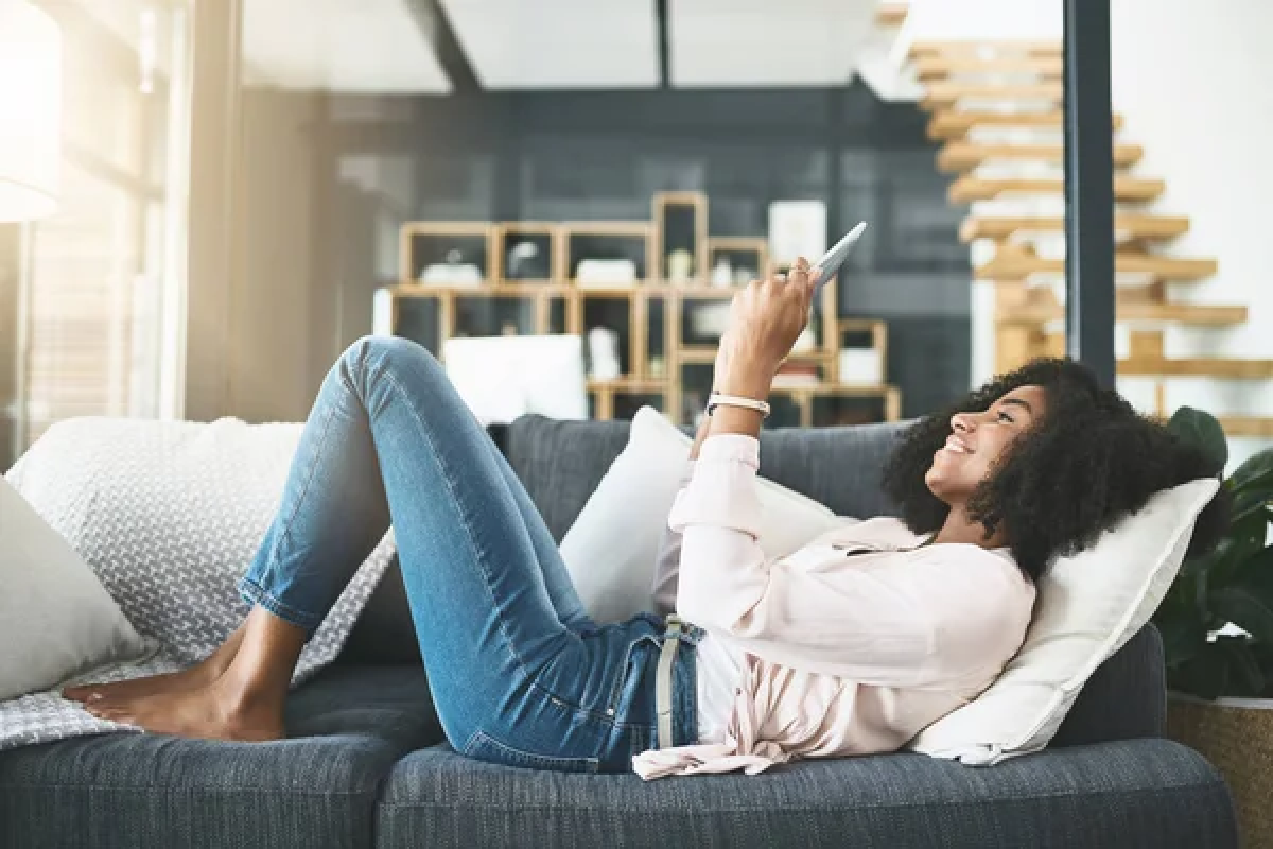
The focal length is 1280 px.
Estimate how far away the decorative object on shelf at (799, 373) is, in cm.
407.0
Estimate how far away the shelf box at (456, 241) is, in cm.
407.4
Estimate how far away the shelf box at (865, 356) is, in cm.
405.5
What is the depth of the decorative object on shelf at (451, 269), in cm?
409.4
